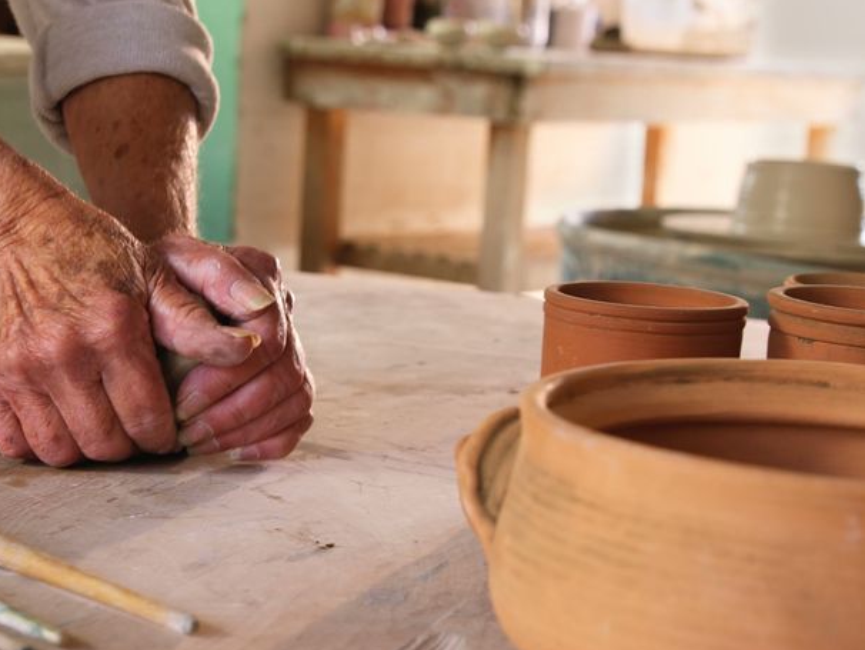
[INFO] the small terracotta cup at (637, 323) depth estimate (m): 1.108
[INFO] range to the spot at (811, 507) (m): 0.807
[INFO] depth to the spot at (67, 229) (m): 1.175
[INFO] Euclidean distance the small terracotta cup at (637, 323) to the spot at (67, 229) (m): 0.285
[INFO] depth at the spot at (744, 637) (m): 0.815
